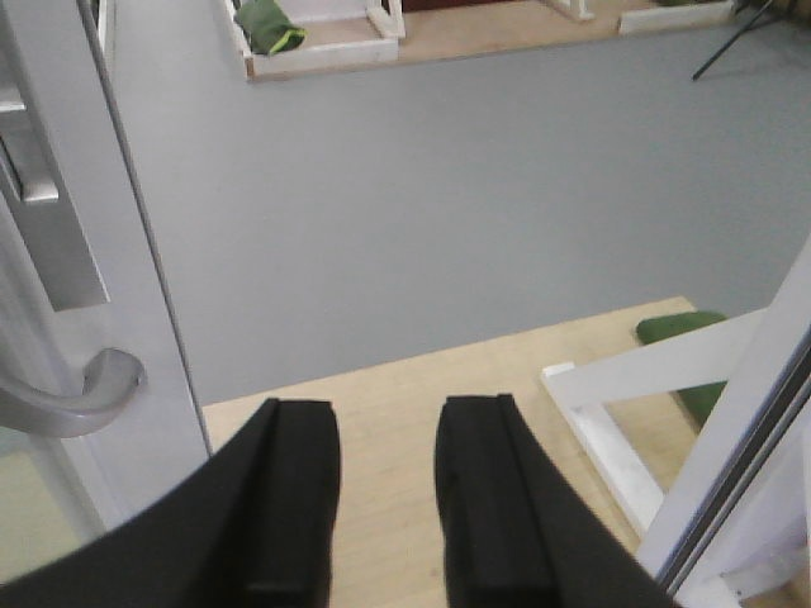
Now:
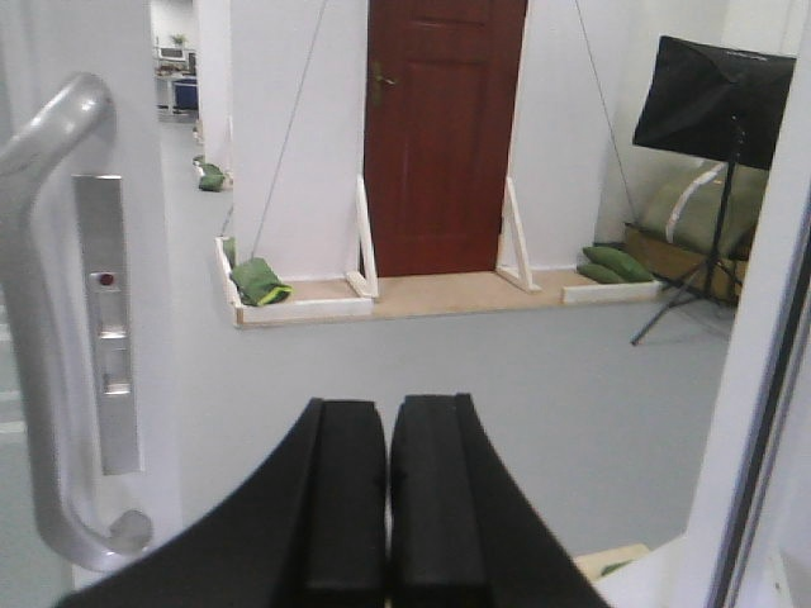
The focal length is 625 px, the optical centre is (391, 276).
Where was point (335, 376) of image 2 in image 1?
[359, 133]
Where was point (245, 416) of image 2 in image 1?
[266, 179]
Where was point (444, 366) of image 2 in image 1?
[479, 116]
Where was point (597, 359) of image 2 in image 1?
[653, 99]
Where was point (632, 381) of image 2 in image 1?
[692, 123]
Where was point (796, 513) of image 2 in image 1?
out of view
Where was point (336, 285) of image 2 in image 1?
[356, 25]
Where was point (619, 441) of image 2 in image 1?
[670, 191]
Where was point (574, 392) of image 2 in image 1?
[624, 138]
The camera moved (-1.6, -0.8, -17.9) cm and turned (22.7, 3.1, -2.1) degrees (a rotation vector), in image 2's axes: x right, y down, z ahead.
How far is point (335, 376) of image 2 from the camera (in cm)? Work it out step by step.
In image 1: (359, 133)
Lens distortion: small
With the camera's turn undone = (359, 133) rotated by (-22.7, -3.1, 2.1) degrees = (326, 382)
Disparity in x = 326 - 335 = -9 px, too small to triangulate
Depth by eye: about 234.9 cm
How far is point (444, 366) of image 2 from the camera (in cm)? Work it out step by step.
In image 1: (479, 116)
Lens distortion: small
With the camera's turn undone = (479, 116) rotated by (-22.7, -3.1, 2.1) degrees = (444, 370)
Disparity in y = 370 - 366 = 4 px, too small to triangulate
Depth by eye: about 249.9 cm
